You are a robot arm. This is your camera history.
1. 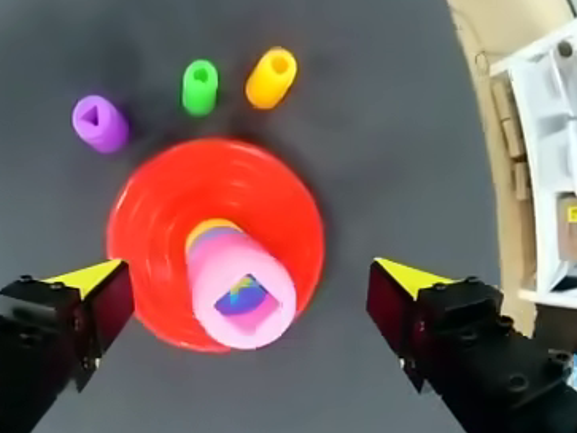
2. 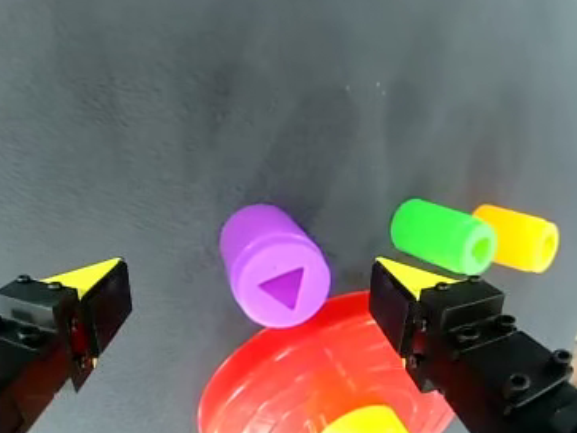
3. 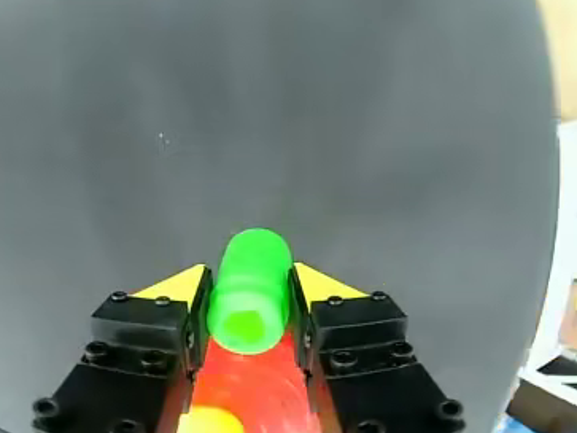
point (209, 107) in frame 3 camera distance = 0.180m
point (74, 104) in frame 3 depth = 0.163m
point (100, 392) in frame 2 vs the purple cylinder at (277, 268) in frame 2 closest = the purple cylinder at (277, 268) in frame 2
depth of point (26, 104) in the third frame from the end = 0.220m
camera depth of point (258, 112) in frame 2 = 0.141m
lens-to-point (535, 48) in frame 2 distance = 0.172m
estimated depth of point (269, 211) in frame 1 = 0.259m
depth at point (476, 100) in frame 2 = 0.165m
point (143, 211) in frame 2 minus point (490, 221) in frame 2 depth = -0.028m
